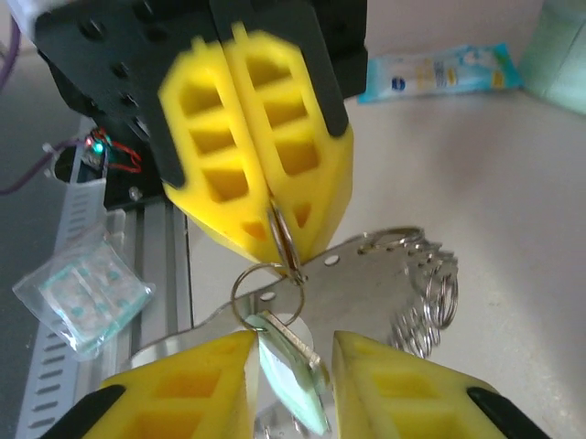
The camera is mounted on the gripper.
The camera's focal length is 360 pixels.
I'm teleoperating. How do I nudge the gripper in its own frame to get to the tiny pale silver metal key at (291, 361)? (Unit: centimetres) Use a full sentence.
From the current fingertip position, the tiny pale silver metal key at (291, 361) is reached by moving 0.1 centimetres to the left, 0.4 centimetres down and 0.1 centimetres back.
